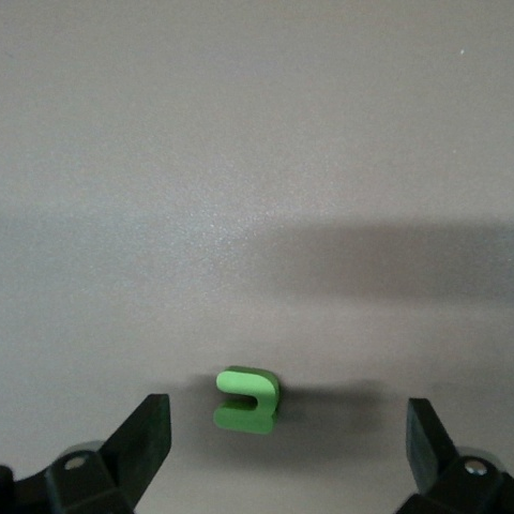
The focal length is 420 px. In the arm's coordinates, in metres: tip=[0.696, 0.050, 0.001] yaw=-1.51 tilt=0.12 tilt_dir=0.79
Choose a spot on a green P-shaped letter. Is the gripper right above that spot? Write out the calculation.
Green P-shaped letter: pixel (253, 417)
Going straight down, the gripper lands at: (290, 414)
Offset right in the picture ≈ -0.014 m
Offset up in the picture ≈ 0.002 m
Picture right, in the arm's axes = (cos(yaw), sin(yaw)) = (cos(-1.51), sin(-1.51)) = (0.061, -0.998)
Picture up, in the arm's axes = (-sin(yaw), cos(yaw)) = (0.998, 0.061)
Move = offset right * picture right + offset up * picture up = -0.014 * (0.061, -0.998) + 0.002 * (0.998, 0.061) = (0.001, 0.014) m
Target = tip + move = (0.696, 0.050) + (0.001, 0.014) = (0.697, 0.064) m
Distance to move = sqrt(0.001^2 + 0.014^2) = 0.014 m
Lined up (within 0.02 m)? 0.014 < 0.02, so yes
